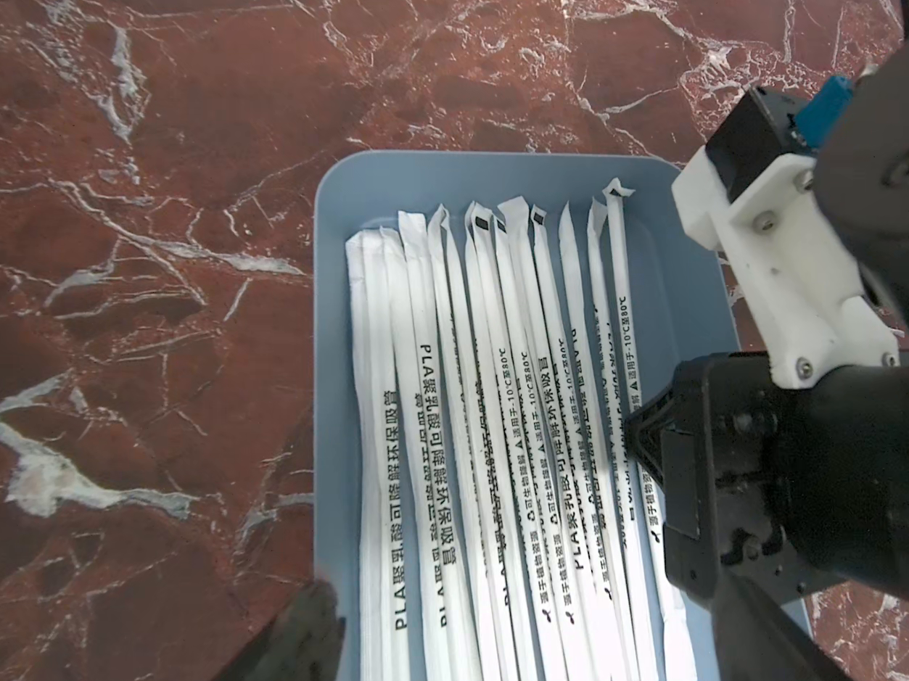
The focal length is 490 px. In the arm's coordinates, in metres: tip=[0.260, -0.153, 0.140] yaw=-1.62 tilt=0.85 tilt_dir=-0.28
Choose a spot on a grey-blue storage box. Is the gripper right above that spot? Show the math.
Grey-blue storage box: at (376, 185)
Where the gripper would land: (456, 555)
Gap right in the image ~ -0.046 m
Gap up in the image ~ 0.150 m
Image right, in the arm's axes = (cos(yaw), sin(yaw)) = (cos(-1.62), sin(-1.62)) = (-0.049, -0.999)
Image up, in the arm's axes = (-sin(yaw), cos(yaw)) = (0.999, -0.049)
Move = gap right * image right + gap up * image up = -0.046 * (-0.049, -0.999) + 0.150 * (0.999, -0.049) = (0.152, 0.039) m
New position = tip + move = (0.260, -0.153) + (0.152, 0.039) = (0.412, -0.114) m
Length of the move = sqrt(0.152**2 + 0.039**2) = 0.157 m
Lined up (within 0.02 m)? 0.157 >= 0.02, so no
